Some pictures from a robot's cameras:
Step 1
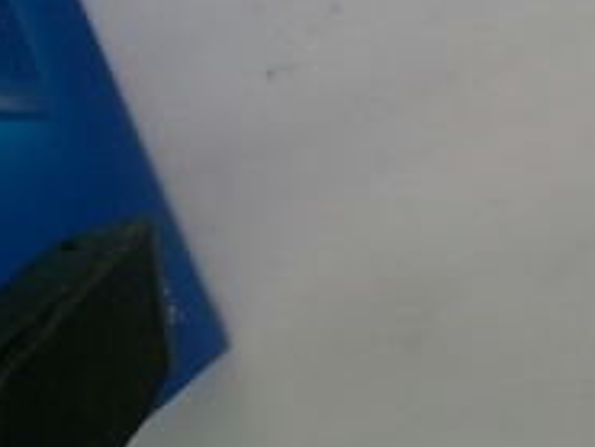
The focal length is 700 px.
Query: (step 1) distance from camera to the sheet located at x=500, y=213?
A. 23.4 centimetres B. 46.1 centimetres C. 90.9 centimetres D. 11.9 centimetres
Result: A
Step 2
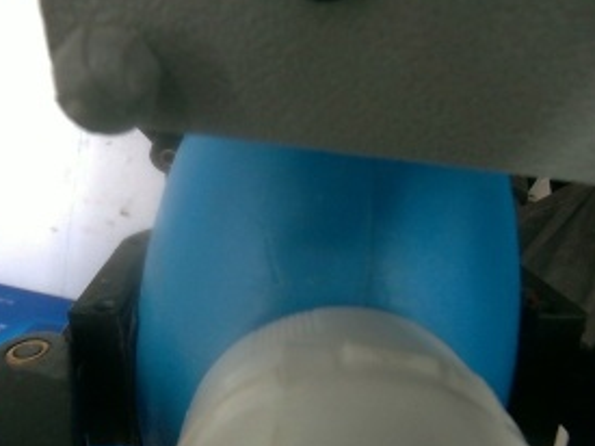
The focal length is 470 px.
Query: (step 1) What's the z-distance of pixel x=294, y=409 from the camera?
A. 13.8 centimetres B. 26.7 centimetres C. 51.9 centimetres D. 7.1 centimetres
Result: B
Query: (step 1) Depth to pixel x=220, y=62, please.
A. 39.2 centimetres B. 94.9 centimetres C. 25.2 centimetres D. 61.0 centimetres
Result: C
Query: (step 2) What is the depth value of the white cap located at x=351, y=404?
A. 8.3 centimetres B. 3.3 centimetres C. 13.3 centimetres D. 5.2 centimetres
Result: D
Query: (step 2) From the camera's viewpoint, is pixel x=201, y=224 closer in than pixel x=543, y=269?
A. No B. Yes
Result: B
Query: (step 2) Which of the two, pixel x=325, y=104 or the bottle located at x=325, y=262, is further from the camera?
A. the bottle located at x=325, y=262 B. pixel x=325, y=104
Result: A
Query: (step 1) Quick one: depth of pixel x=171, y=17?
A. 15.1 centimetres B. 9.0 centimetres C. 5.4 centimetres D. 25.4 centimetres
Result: D
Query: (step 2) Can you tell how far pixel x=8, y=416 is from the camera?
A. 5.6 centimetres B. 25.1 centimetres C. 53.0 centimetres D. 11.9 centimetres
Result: A
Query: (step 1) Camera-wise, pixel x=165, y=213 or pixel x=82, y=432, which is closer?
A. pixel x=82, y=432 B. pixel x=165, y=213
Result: A
